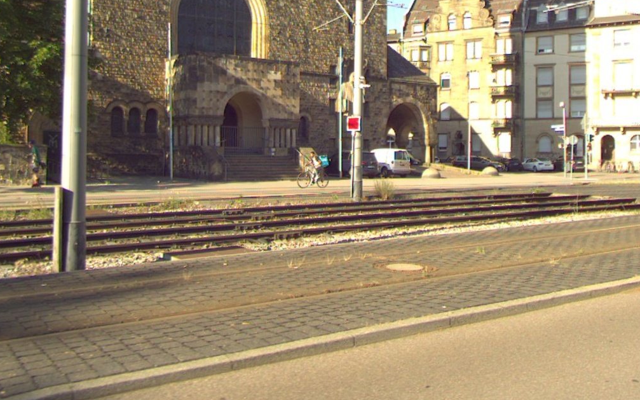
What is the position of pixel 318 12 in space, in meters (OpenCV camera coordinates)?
(-0.10, -12.67, 43.07)

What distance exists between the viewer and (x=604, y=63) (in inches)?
2691

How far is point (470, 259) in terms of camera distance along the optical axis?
8362 millimetres

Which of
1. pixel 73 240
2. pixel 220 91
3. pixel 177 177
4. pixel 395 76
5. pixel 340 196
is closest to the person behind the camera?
pixel 73 240

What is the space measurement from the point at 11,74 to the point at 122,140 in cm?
1000

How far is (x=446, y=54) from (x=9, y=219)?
2749 inches

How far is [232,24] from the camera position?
39943 millimetres

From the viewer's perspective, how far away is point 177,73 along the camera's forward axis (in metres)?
34.9

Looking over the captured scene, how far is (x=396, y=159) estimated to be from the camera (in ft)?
133

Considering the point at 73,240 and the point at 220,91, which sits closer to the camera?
the point at 73,240

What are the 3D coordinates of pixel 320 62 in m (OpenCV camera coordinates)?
(0.01, -9.32, 43.48)

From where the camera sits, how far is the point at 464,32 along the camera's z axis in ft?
247

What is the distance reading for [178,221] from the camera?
540 inches

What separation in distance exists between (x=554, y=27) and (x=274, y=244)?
2698 inches

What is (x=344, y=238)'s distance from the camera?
444 inches

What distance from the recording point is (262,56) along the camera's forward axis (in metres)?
36.5

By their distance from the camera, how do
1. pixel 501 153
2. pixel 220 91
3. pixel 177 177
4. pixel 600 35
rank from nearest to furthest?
1. pixel 177 177
2. pixel 220 91
3. pixel 600 35
4. pixel 501 153

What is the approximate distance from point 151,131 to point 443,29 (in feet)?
164

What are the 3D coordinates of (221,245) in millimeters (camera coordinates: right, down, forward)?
(-1483, 654, 9403)

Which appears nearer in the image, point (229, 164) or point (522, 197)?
point (522, 197)

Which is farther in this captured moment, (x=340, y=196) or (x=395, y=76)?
(x=395, y=76)

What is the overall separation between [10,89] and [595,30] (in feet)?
204

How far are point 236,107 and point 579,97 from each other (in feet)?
152
